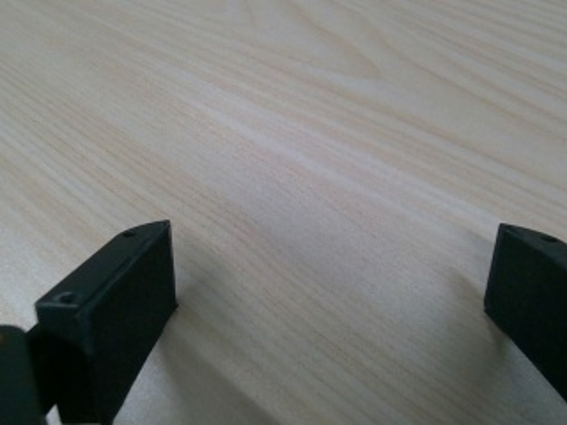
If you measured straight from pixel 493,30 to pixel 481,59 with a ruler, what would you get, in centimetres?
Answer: 1.9 centimetres
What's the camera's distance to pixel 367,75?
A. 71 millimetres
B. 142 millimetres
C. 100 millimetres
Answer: B.
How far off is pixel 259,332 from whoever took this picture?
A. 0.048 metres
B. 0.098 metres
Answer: B.
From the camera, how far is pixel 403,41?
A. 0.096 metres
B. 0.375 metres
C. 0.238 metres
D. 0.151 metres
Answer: D.
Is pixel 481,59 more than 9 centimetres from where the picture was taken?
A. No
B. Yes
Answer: B.
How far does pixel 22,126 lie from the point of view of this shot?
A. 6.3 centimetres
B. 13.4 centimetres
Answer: B.
